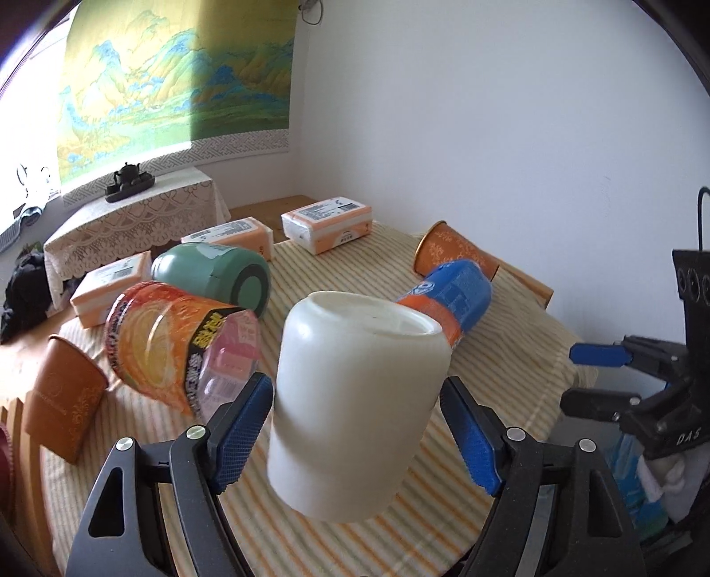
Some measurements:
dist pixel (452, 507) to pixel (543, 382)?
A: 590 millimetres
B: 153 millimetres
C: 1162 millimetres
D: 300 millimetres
B: 153 millimetres
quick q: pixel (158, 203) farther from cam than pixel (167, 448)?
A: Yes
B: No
A: Yes
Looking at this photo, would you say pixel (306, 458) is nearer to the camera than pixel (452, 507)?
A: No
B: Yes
B: Yes
